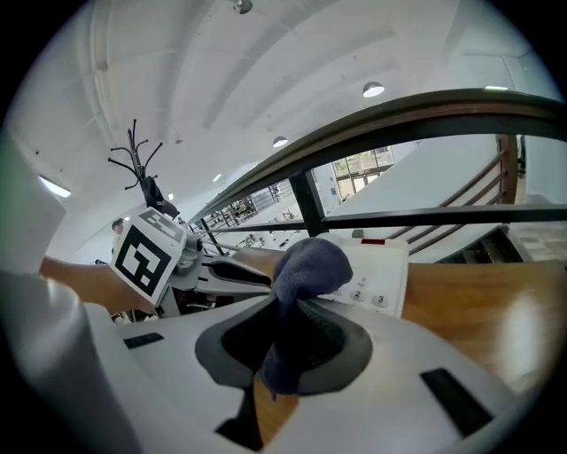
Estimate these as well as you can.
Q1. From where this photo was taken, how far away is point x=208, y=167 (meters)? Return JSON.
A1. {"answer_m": 4.18}

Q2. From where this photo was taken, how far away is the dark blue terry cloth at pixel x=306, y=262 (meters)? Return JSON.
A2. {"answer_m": 0.11}

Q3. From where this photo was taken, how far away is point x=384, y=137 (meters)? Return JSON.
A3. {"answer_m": 0.17}

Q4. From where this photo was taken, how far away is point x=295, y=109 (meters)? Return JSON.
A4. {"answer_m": 4.07}

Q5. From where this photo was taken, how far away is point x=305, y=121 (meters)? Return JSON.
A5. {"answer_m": 5.13}

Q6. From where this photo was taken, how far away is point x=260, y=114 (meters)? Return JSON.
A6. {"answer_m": 3.90}

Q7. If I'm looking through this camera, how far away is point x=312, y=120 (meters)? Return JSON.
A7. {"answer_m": 5.07}

